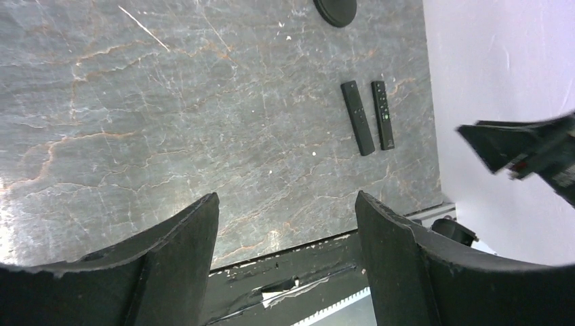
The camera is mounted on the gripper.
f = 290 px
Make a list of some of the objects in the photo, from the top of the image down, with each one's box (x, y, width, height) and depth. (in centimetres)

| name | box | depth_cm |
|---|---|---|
| black remote control | [340, 81, 35, 75] | 58.3 |
| black remote control | [371, 81, 24, 69] | 63.3 |

